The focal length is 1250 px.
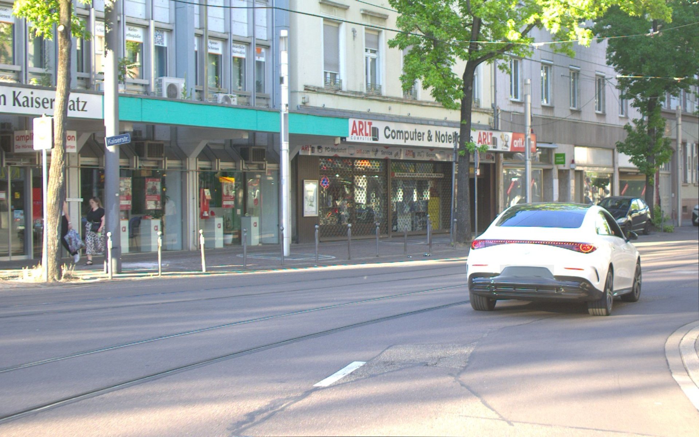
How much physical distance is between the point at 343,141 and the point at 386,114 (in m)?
5.76

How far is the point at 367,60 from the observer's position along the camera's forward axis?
42.5 metres

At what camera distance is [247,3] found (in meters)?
37.9

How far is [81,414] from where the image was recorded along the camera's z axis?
28.7ft

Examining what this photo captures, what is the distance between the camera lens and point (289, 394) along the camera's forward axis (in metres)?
9.81

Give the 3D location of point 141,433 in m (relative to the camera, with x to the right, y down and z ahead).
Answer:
(-1.34, 1.42, 8.12)

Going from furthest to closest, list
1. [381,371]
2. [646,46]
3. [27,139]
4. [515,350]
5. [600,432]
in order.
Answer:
[646,46]
[27,139]
[515,350]
[381,371]
[600,432]

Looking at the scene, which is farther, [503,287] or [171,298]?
[171,298]

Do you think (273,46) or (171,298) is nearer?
(171,298)

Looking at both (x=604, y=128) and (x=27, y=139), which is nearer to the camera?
(x=27, y=139)

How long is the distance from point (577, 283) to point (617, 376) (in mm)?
3907

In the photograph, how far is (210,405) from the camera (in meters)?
9.16

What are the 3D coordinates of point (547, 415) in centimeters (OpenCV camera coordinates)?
(143, 143, 888)

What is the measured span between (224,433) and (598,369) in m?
4.45

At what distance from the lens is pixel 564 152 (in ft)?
186

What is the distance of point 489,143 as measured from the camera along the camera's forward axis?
151 ft

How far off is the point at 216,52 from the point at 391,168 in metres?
9.66

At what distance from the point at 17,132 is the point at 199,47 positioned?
6.97 metres

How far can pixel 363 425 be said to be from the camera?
8532 mm

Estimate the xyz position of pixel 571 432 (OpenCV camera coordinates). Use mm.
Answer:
(1506, 1453, 8373)

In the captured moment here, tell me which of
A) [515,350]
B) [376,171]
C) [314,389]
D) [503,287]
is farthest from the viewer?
[376,171]

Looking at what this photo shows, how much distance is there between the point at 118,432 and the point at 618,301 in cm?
902

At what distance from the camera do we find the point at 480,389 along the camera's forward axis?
33.1ft
